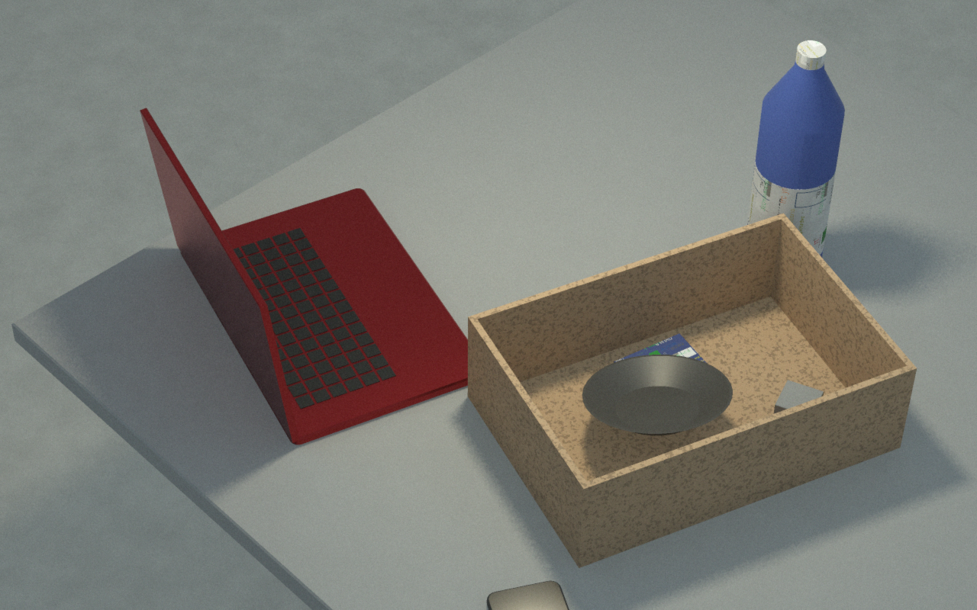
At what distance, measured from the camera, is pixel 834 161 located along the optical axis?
7.702 feet

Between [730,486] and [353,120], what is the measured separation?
5.503ft

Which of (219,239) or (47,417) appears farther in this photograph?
(47,417)

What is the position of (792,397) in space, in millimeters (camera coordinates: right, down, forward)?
(318, 97, 2281)

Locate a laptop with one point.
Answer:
(320,305)

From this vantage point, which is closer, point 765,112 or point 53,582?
point 765,112

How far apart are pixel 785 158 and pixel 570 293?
0.897ft

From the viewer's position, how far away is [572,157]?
8.605 ft

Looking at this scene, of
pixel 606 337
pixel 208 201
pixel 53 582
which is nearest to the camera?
pixel 606 337

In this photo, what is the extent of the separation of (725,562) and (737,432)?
137 millimetres

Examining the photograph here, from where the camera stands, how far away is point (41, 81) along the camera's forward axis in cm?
379.6

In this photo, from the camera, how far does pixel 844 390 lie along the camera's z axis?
2183 mm

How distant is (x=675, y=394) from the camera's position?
7.494 feet

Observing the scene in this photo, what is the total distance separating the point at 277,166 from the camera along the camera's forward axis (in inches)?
143.22

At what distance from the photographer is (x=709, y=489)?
2.183 m

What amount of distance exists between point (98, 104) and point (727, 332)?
1.680m

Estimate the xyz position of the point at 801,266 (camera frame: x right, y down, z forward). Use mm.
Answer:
(339, -42, 2356)

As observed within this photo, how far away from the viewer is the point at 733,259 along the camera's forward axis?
2.376 meters
